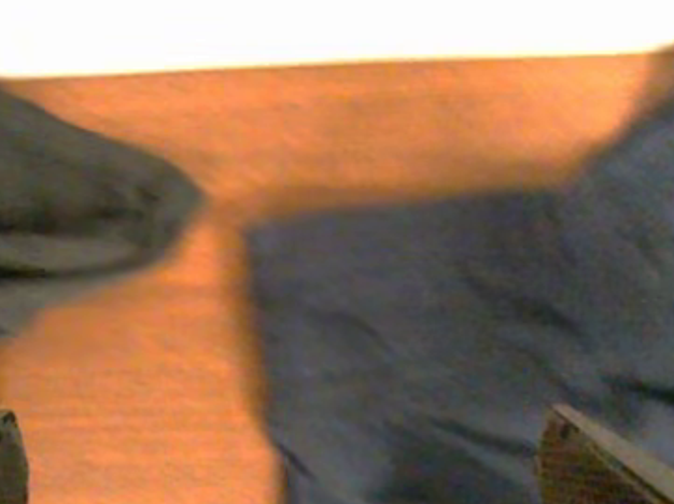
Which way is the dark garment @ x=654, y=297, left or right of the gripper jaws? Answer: right
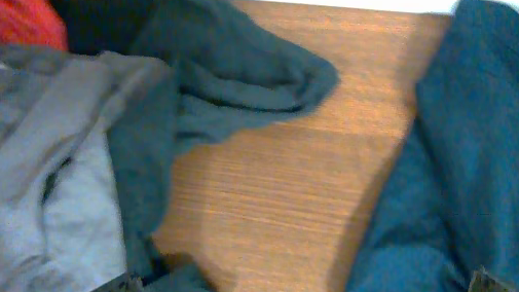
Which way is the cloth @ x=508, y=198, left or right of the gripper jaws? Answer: right
